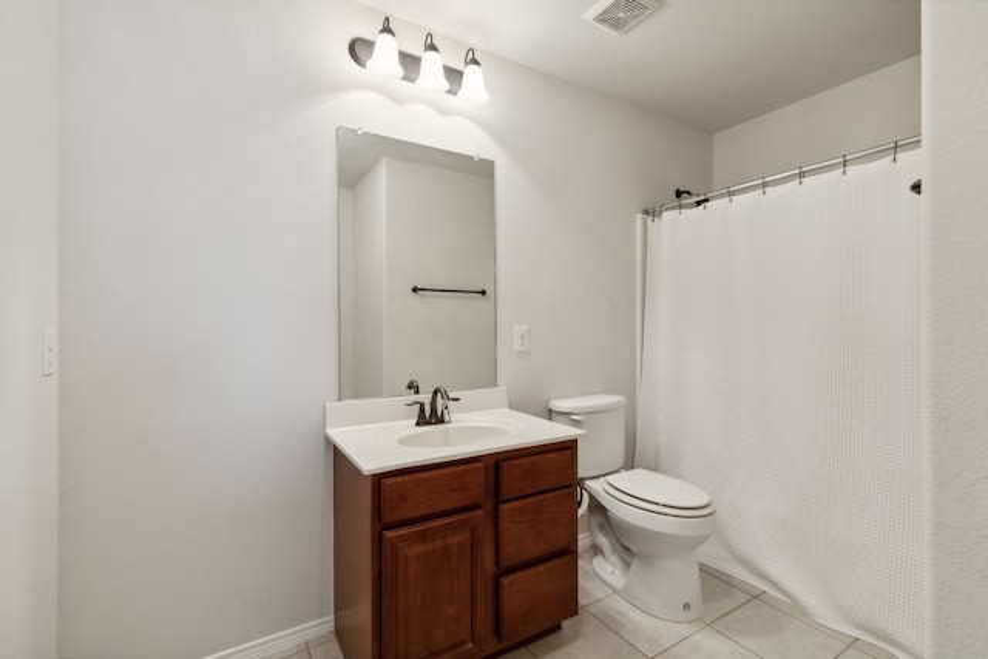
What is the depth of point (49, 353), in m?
1.191
